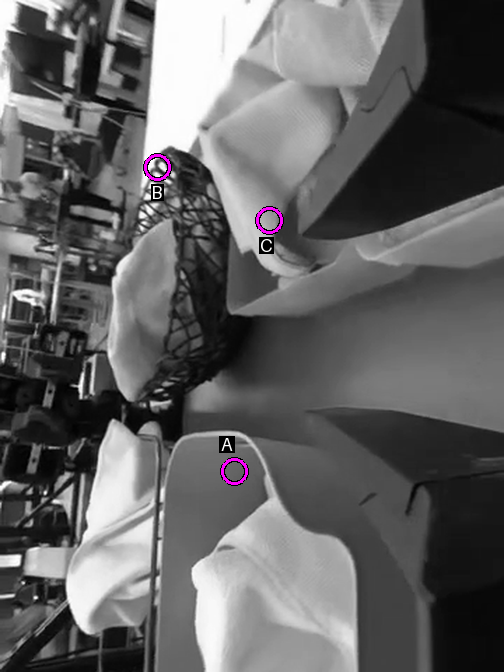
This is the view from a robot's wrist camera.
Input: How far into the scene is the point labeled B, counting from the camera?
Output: The range from the camera to the point labeled B is 59.3 centimeters.
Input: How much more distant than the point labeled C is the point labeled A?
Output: Seen from the camera, the point labeled A lies further off than the point labeled C by about 7.5 centimeters.
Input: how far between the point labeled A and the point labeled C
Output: Measured in 3D, the distance from the point labeled A to the point labeled C is 20.2 centimeters.
